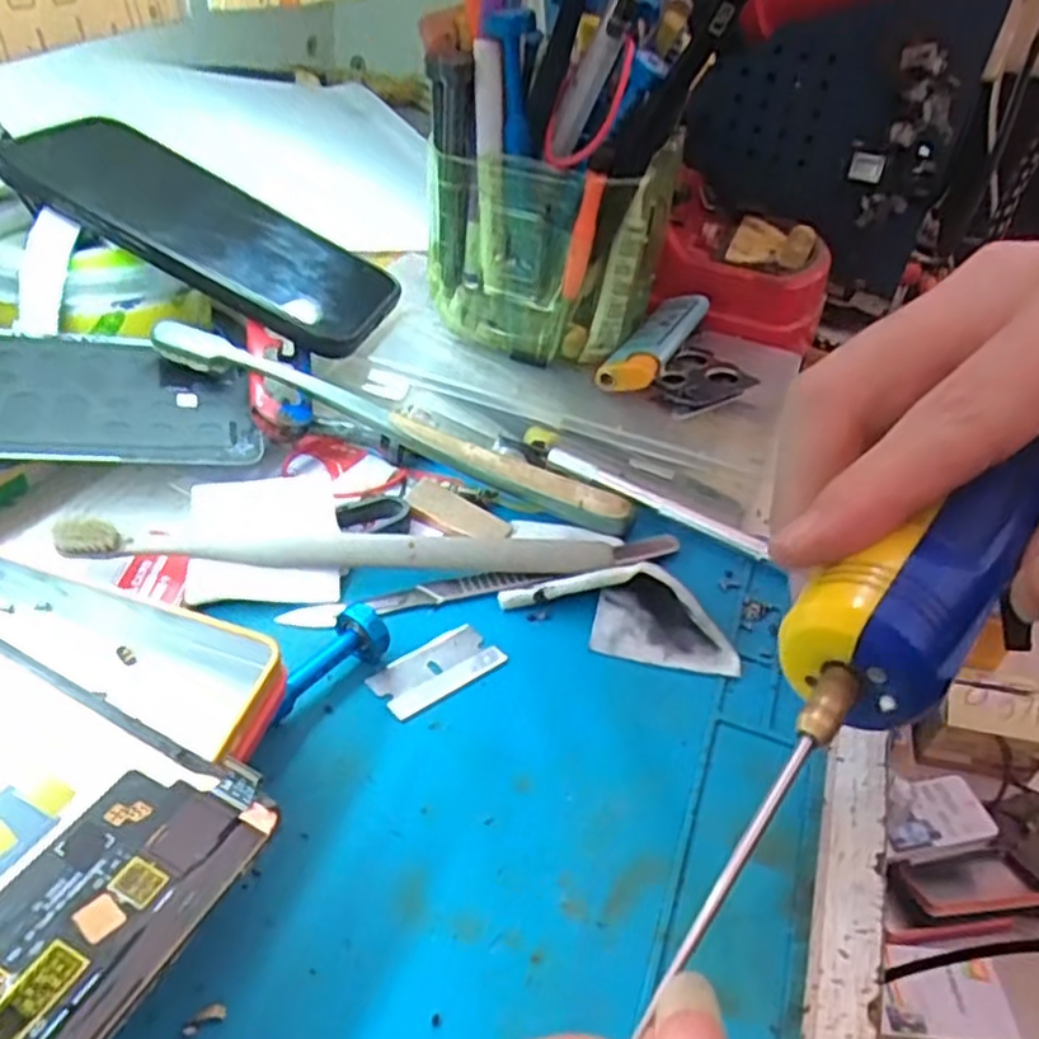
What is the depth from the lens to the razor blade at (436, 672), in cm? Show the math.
Edge pixels: (387, 708), (494, 646)
Physical size across the view ≈ 3.7 cm
Apparent size = √((494 - 387)² + (708 - 646)²) = 124 px
Focal length ≈ 850 px
Depth = focal length · physical size / apparent size = 850 · 3.7 / 124 = 25.4 cm
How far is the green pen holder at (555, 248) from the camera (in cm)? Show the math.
Edge pixels: (428, 243), (664, 243)
Physical size across the view ≈ 9.7 cm
Apparent size = 664 - 428 = 236 px
Depth = focal length · physical size / apparent size = 850 · 9.7 / 236 = 34.9 cm
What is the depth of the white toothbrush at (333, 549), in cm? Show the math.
Edge pixels: (52, 539), (614, 560)
Physical size across the view ≈ 17.7 cm
Apparent size = √((614 - 52)² + (560 - 539)²) = 562 px
Depth = focal length · physical size / apparent size = 850 · 17.7 / 562 = 26.8 cm
